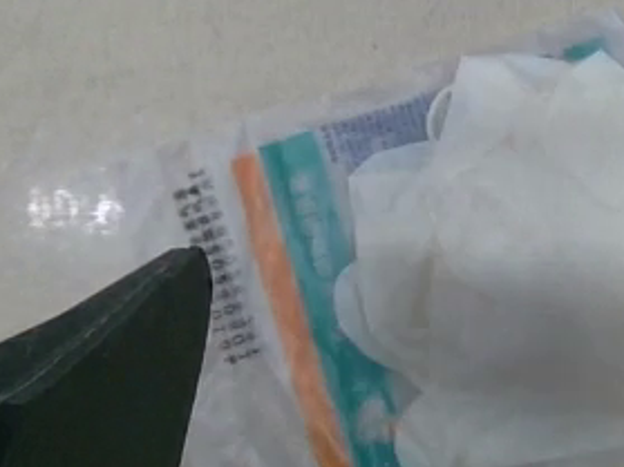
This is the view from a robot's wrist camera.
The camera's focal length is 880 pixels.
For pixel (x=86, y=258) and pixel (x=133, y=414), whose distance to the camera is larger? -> Pixel (x=86, y=258).
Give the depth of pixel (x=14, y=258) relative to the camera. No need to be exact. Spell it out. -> Two hundred nineteen millimetres.
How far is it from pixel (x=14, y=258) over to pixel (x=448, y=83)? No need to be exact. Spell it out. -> One hundred ten millimetres.
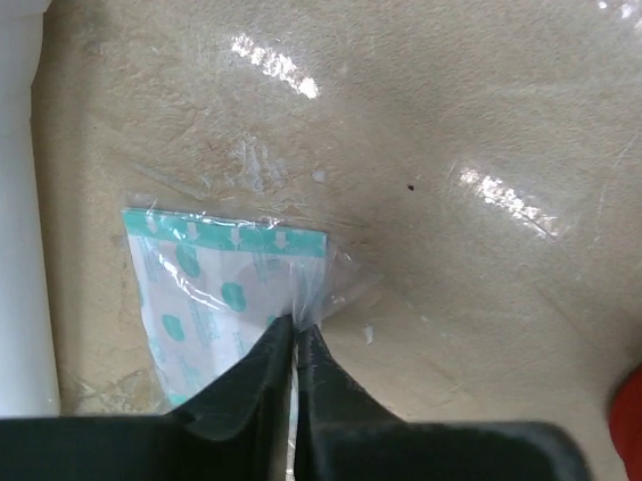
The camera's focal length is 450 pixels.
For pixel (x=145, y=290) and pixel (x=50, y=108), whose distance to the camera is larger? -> Pixel (x=145, y=290).
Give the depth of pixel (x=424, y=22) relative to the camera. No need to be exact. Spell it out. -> One hundred millimetres.
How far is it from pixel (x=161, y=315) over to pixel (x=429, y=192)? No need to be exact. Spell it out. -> One hundred five millimetres.
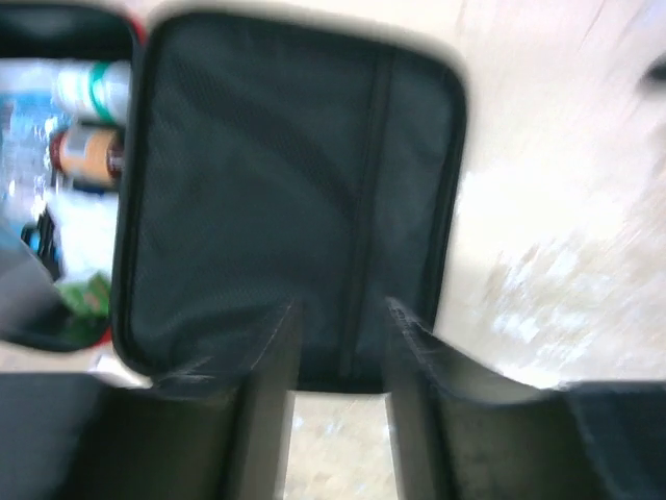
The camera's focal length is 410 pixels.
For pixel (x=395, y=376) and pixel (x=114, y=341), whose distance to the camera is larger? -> Pixel (x=114, y=341).
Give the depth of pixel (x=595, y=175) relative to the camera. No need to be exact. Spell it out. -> Two hundred seventy-six millimetres.
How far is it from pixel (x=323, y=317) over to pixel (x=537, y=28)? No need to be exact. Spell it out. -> Two hundred fifty-one millimetres.
